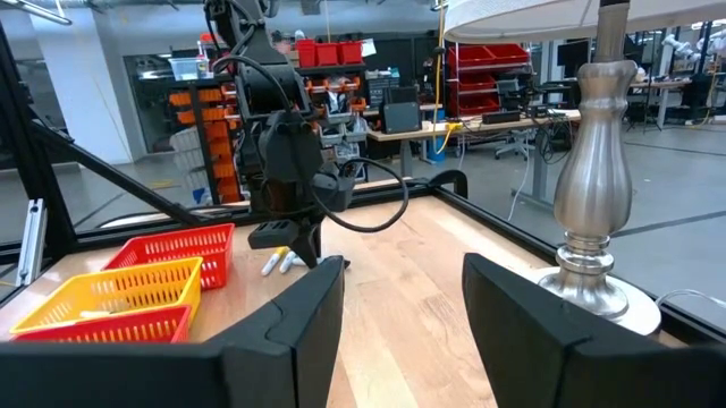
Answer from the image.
1. What's the distance to the surface at <447, 312> from the camera position?
39.2 cm
2. Determine whether the surface at <359, 31> is positioned farther from the camera than the surface at <171, 219>.
yes
3. The surface at <557, 112> is further than the surface at <676, 337> by how much?
225.3 cm
4. Based on this photo, what's the distance between the surface at <89, 303> and the surface at <676, 337>?
60.6 cm
5. Compute the depth of the surface at <89, 303> in camera coordinates.
42.1 cm
